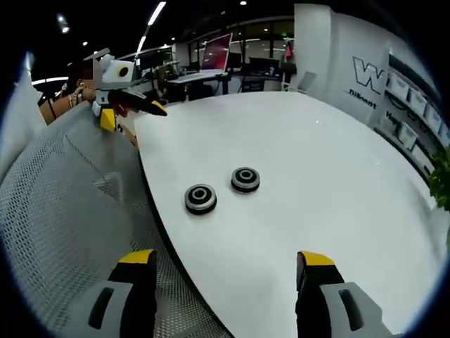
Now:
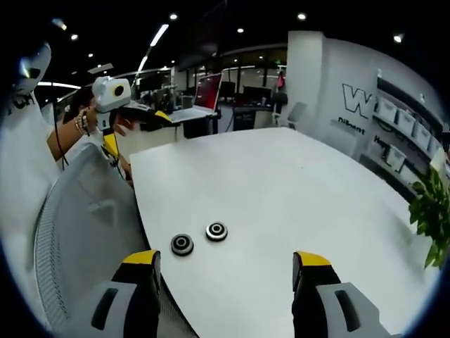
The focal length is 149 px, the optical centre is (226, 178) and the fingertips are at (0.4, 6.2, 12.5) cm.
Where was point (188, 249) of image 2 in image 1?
[208, 204]
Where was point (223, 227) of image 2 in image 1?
[255, 173]
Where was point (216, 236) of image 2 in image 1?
[246, 185]
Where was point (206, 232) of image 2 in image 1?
[232, 179]
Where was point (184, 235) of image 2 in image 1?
[203, 185]
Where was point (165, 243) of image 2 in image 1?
[177, 200]
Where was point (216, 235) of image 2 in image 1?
[245, 183]
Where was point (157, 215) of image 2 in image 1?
[165, 175]
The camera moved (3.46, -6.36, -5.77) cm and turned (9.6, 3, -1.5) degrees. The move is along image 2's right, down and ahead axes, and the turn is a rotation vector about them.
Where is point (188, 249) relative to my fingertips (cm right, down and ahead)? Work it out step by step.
In image 1: (208, 204)
Lens distortion: too large to triangulate
Depth ≈ 23.7 cm
Right of the camera ≈ -6.8 cm
Down from the camera ≈ 12.6 cm
Offset = (right, down, depth) - fingertips = (-6.8, 12.6, 23.7) - (0.4, 6.2, 12.5) = (-7.2, 6.4, 11.2) cm
Would the fingertips close on that exact spot? no
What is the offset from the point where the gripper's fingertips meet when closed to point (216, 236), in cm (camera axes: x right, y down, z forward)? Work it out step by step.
In image 1: (246, 185)
Lens distortion: too large to triangulate
Depth ≈ 26.4 cm
Right of the camera ≈ -1.9 cm
Down from the camera ≈ 10.9 cm
Offset = (right, down, depth) - fingertips = (-1.9, 10.9, 26.4) - (0.4, 6.2, 12.5) = (-2.3, 4.7, 13.9) cm
Would the fingertips close on that exact spot? no
